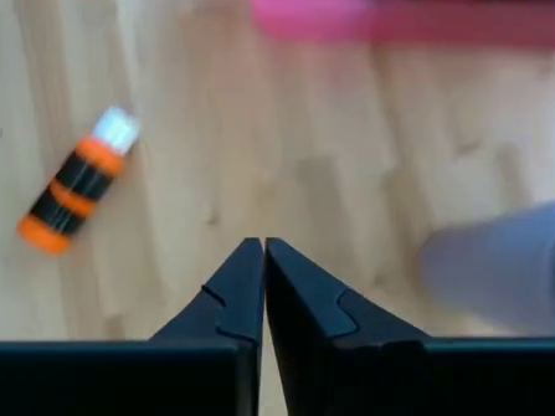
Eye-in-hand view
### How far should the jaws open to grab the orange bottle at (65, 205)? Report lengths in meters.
The orange bottle at (65, 205): about 0.031 meters.

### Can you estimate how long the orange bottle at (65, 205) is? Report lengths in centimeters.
Around 10.2 centimeters long.

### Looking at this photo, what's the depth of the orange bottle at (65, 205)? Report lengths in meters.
0.252 meters or so.

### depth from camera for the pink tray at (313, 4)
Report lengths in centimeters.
Roughly 24.1 centimeters from the viewpoint.

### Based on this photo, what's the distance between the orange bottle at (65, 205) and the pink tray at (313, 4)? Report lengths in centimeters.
About 19.5 centimeters.

